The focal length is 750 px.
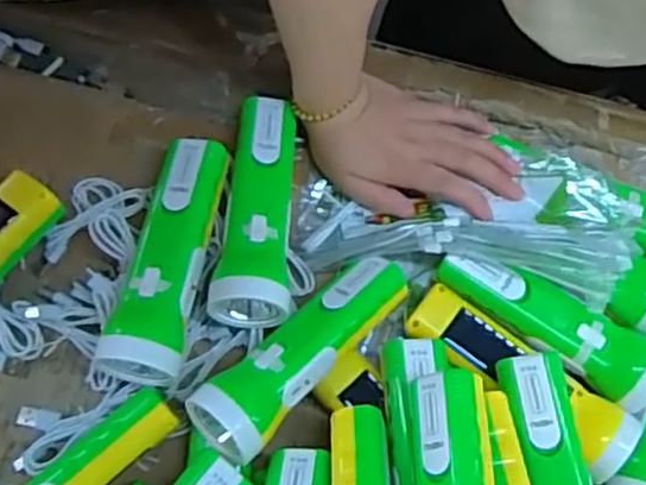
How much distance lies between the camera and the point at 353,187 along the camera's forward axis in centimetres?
56.1

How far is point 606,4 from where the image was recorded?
0.51 m

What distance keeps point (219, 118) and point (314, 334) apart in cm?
20.6

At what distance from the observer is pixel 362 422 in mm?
462

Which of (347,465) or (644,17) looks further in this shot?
(644,17)

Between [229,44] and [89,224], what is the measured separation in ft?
0.62

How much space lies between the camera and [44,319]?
1.742ft

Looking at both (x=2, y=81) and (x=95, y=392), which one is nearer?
(x=95, y=392)

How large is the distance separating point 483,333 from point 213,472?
207 millimetres

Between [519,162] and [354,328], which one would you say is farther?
[519,162]

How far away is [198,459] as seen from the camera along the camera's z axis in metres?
0.48

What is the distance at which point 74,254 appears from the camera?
0.56 m

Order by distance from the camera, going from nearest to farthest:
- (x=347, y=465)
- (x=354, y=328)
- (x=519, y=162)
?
(x=347, y=465), (x=354, y=328), (x=519, y=162)

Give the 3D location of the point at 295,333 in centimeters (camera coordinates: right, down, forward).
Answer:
(-1.8, 6.0, 49.5)

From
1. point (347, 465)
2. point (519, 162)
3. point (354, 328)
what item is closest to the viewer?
point (347, 465)

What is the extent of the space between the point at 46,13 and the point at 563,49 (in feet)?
1.30

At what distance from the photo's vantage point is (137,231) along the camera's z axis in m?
0.54

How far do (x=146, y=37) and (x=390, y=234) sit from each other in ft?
0.81

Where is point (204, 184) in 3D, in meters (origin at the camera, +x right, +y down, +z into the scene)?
(-0.082, -0.040, 0.524)

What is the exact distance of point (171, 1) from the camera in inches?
23.91

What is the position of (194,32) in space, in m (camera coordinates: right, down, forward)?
(-0.102, -0.167, 0.601)

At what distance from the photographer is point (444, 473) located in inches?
16.70

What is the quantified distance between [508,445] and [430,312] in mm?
110
